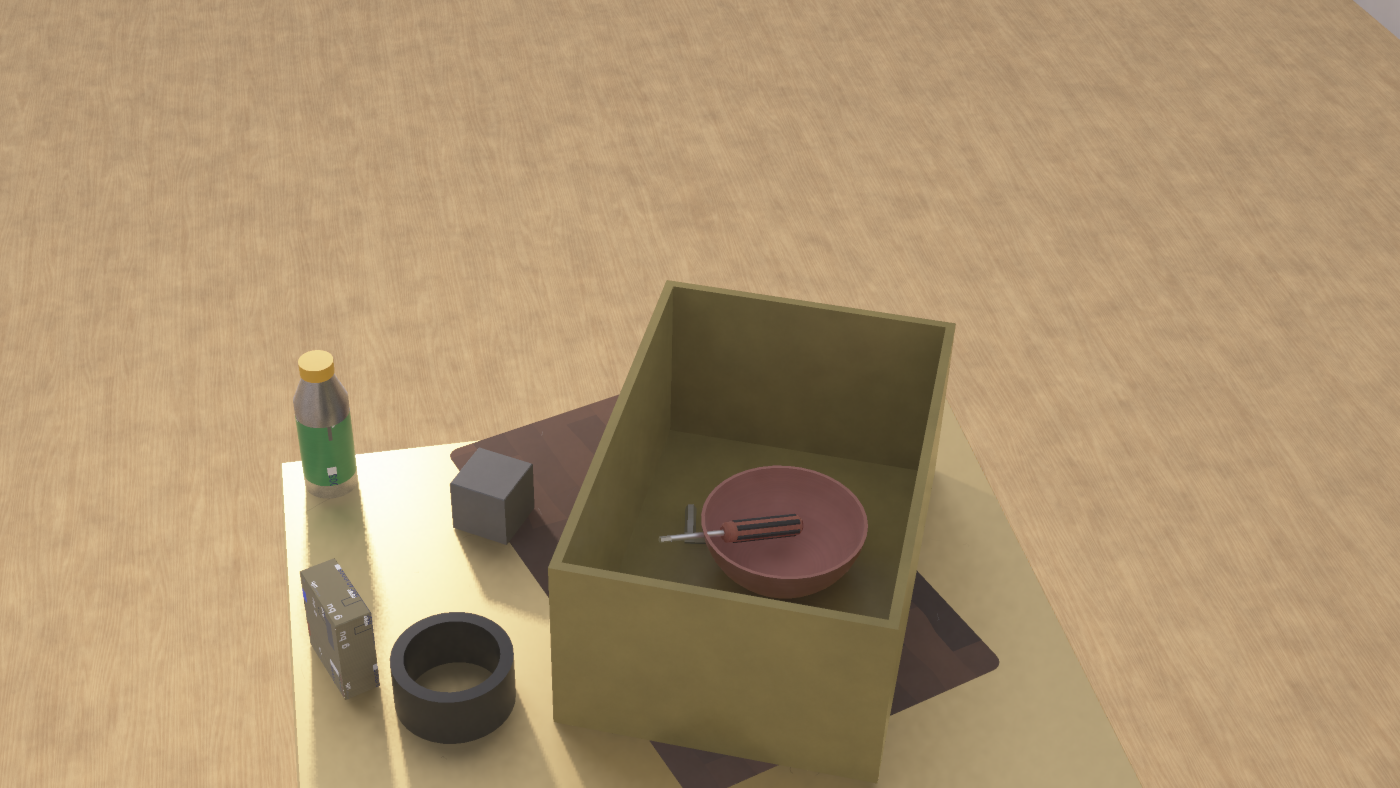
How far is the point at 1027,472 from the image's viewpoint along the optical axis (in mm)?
2980

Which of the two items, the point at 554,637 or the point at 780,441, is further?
the point at 780,441

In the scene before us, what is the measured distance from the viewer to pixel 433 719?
141.7cm

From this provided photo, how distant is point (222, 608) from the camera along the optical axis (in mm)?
2692

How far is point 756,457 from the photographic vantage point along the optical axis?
67.20 inches

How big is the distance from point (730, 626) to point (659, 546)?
10.85 inches

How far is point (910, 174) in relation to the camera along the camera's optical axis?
3.687m

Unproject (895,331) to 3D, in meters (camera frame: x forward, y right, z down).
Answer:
(1.608, 0.172, -0.055)

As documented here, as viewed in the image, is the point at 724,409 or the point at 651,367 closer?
the point at 651,367

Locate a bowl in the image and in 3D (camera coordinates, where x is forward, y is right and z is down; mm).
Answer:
[786, 556], at (1598, 76, 142)

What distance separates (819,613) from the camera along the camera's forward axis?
1318mm

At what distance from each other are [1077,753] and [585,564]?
16.37 inches

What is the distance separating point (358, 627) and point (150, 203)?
231.5 centimetres

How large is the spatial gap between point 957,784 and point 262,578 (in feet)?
5.184

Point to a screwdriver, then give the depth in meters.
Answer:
(749, 529), 1.564 meters

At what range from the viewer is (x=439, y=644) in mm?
1483

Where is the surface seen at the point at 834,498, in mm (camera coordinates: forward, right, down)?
(1602, 118, 92)

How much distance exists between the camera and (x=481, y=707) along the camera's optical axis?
4.653 feet

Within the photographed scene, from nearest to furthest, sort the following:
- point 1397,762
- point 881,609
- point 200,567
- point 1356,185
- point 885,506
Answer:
point 881,609, point 885,506, point 1397,762, point 200,567, point 1356,185
